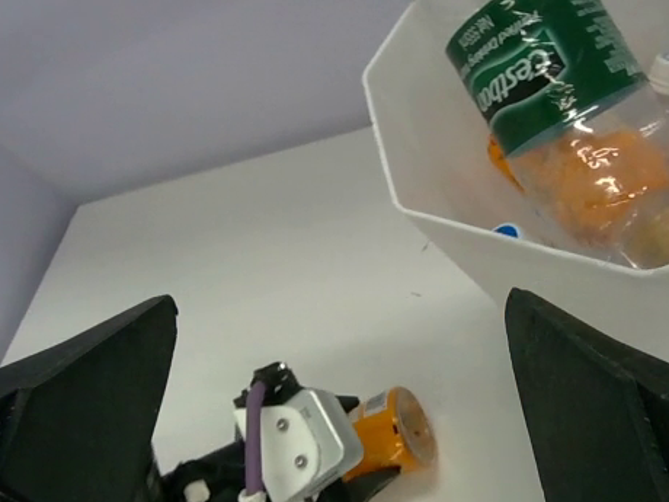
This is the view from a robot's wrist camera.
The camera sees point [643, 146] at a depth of 0.212 m.
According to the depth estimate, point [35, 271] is 0.928 m from the camera.
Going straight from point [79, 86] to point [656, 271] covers 0.756 m.
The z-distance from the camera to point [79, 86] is 0.744 m.
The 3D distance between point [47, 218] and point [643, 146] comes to 0.944 m.
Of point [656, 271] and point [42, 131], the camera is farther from point [42, 131].
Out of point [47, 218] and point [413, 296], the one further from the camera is point [47, 218].
